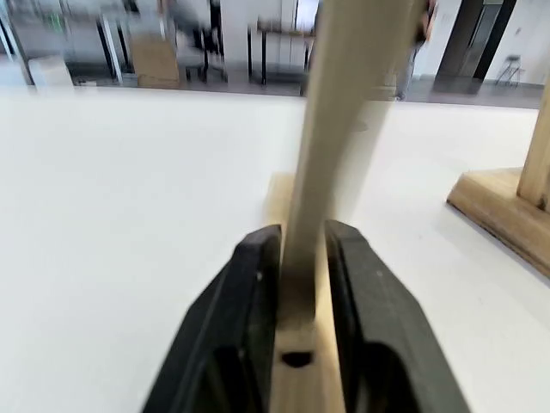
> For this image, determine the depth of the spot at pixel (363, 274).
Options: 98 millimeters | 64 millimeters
64 millimeters
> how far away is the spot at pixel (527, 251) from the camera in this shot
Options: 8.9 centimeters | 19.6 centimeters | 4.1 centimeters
19.6 centimeters
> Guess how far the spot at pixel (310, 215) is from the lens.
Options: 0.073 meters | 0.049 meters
0.073 meters
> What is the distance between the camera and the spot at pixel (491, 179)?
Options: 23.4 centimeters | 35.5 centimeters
23.4 centimeters
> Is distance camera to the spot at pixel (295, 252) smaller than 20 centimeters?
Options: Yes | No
Yes
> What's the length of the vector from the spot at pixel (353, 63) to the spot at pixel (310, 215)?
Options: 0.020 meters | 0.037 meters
0.037 meters
